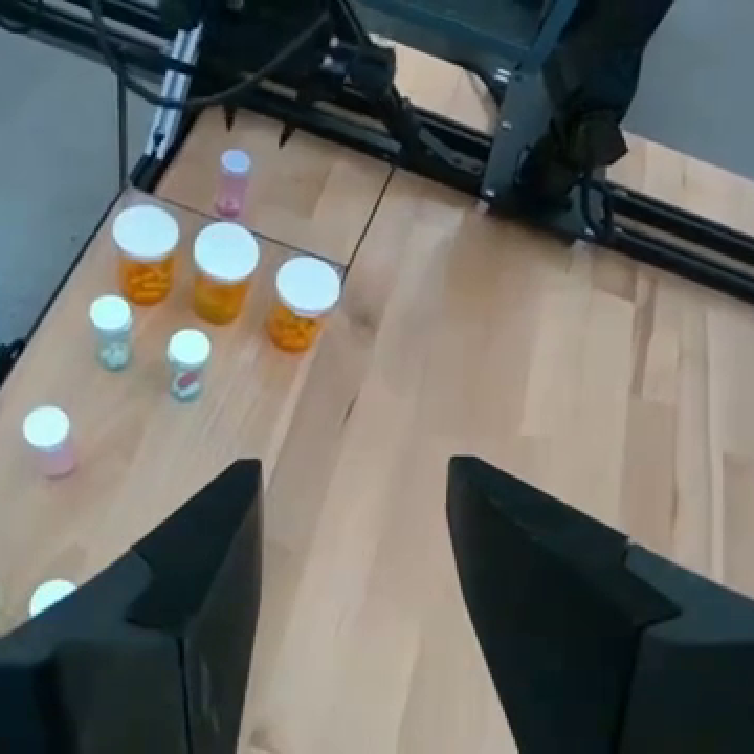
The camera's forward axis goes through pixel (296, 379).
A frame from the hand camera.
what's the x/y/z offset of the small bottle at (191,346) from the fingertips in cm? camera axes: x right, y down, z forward (-8.0, -3.6, 33.3)
